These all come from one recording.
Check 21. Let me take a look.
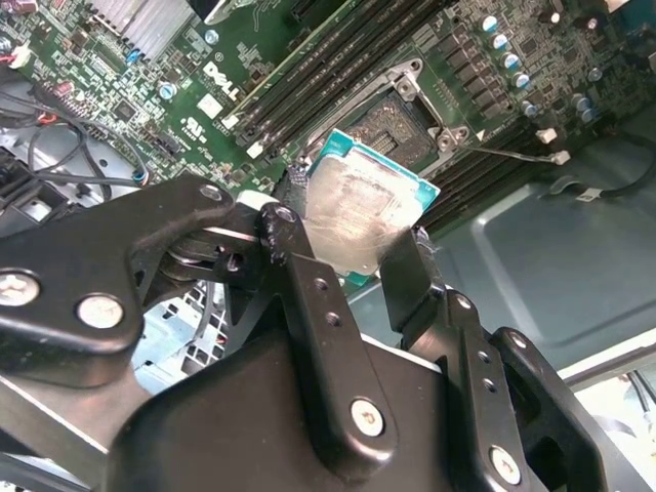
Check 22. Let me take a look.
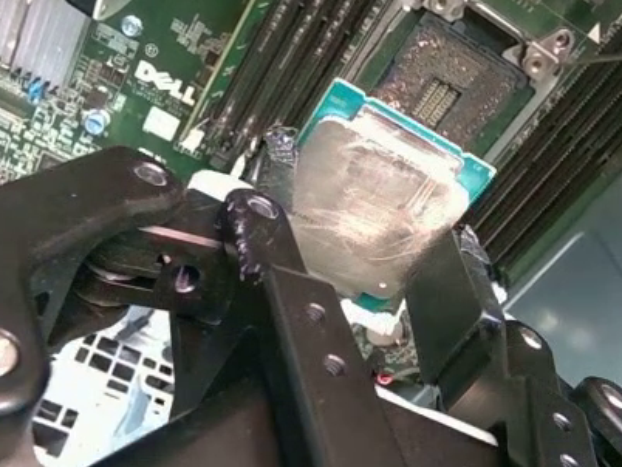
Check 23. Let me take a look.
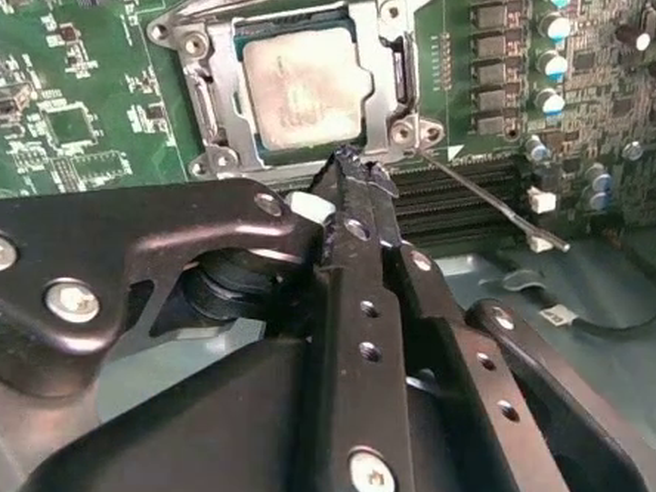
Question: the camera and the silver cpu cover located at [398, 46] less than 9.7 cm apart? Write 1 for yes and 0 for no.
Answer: 0

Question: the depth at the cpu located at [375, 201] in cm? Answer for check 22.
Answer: About 14.4 cm

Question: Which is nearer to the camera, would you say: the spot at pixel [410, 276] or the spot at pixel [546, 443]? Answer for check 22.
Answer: The spot at pixel [546, 443]

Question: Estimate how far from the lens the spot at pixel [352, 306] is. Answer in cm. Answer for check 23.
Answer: About 9.1 cm

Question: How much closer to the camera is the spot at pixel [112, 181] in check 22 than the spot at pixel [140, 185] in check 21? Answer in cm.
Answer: 18.3 cm

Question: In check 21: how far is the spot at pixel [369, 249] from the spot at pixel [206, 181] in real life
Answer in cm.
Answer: About 6.9 cm

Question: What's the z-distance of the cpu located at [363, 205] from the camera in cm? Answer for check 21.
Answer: About 14.4 cm

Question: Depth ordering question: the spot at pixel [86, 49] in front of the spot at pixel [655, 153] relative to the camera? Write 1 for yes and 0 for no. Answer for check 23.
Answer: 1

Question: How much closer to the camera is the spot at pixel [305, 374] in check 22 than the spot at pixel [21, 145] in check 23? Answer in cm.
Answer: 15.2 cm

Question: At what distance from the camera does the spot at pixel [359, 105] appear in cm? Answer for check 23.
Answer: About 21.7 cm

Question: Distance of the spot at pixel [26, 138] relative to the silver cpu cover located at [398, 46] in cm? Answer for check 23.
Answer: About 14.8 cm

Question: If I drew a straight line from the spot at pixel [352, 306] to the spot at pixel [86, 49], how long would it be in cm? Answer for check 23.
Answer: About 16.7 cm

